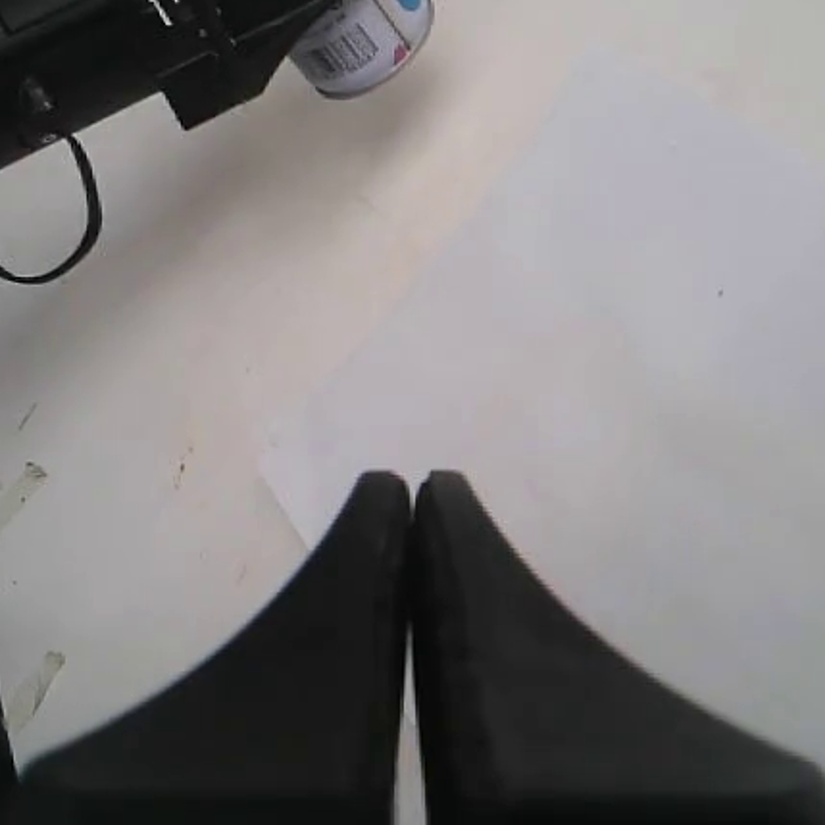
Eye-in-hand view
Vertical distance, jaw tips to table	0.19 m.
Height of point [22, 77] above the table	0.16 m.
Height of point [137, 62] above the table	0.14 m.
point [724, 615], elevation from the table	0.00 m.
